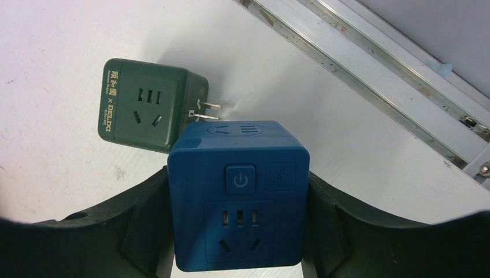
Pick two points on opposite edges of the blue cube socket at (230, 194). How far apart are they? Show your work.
Physical size ≈ 5.5 cm
Edge pixels: (171, 198), (307, 190)
Size in the image = √((307 − 171)² + (198 − 190)²) = 136 px
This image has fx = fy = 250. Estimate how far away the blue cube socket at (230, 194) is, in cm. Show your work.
Depth = focal length × physical size / size in the image = 250 × 5.5 / 136 = 10.1 cm
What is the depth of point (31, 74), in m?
0.23
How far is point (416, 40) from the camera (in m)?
0.21
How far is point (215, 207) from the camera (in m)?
0.10
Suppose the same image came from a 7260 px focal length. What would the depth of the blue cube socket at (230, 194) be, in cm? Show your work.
Depth = focal length × physical size / size in the image = 7260 × 5.5 / 136 = 293.6 cm
